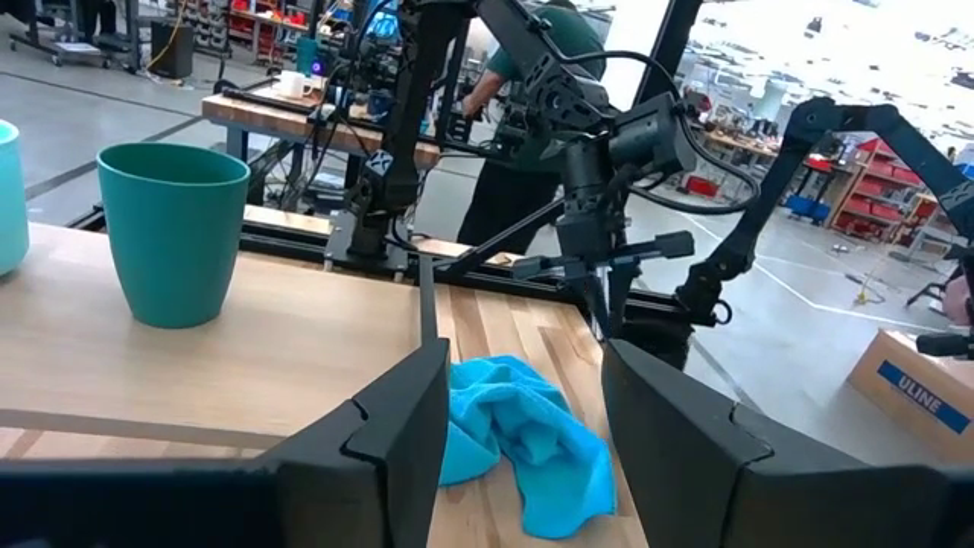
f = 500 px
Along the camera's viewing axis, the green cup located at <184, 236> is 27.8 cm out.
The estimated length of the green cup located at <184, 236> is 11.9 cm.
